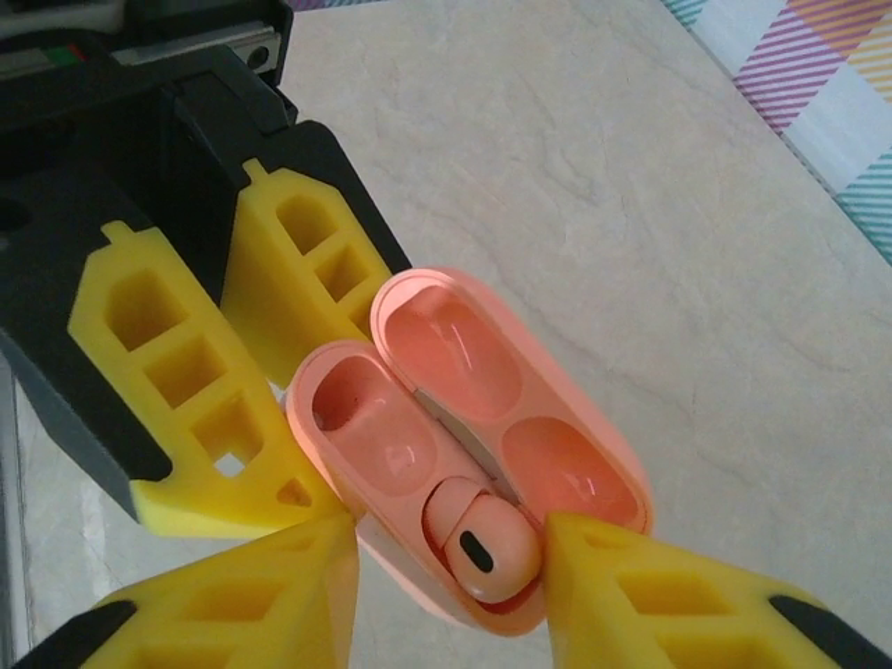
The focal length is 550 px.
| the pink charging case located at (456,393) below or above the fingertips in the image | above |
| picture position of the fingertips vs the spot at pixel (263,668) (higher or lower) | higher |
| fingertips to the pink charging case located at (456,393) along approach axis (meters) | 0.014 |
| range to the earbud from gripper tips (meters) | 0.008 |
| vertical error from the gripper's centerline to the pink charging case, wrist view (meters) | 0.021 up |
